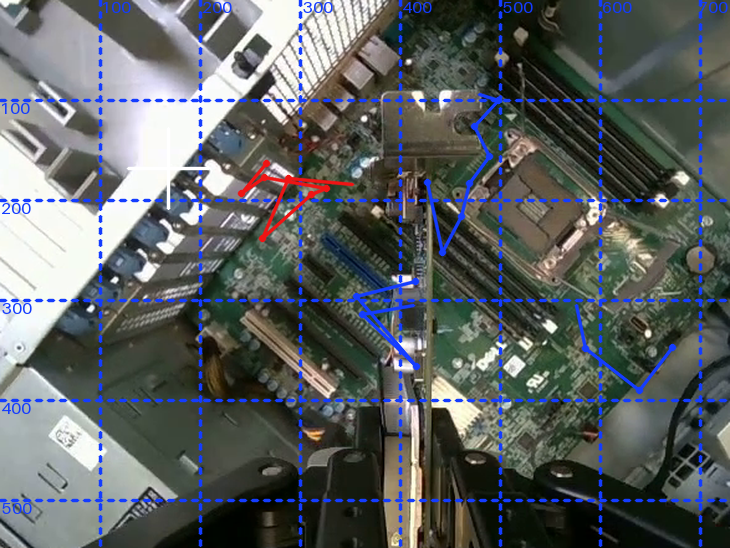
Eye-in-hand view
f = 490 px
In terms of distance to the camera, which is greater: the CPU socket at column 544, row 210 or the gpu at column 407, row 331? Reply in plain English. Comparing the gpu at column 407, row 331 and the CPU socket at column 544, row 210, the more distant object is the CPU socket.
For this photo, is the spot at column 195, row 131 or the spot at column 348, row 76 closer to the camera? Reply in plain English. Of the two, the spot at column 195, row 131 and the spot at column 348, row 76, the one nearest the camera is the spot at column 195, row 131.
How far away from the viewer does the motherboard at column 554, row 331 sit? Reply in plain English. In this image, the depth of the motherboard at column 554, row 331 is roughly 33.4 cm.
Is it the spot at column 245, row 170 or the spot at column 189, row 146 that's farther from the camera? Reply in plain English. Out of the spot at column 245, row 170 and the spot at column 189, row 146, the one further from the camera is the spot at column 245, row 170.
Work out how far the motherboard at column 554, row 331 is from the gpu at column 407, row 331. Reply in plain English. The Euclidean distance from the motherboard at column 554, row 331 to the gpu at column 407, row 331 measures 22.4 cm.
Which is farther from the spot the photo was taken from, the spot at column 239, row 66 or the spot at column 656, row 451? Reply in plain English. As for the spot at column 239, row 66 and the spot at column 656, row 451, the farther away is the spot at column 656, row 451.
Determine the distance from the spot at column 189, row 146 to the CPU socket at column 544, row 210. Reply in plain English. Measured in 3D, the distance from the spot at column 189, row 146 to the CPU socket at column 544, row 210 is 24.6 cm.
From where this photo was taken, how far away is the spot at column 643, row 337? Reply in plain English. The scene depth at the spot at column 643, row 337 is 34.6 cm.
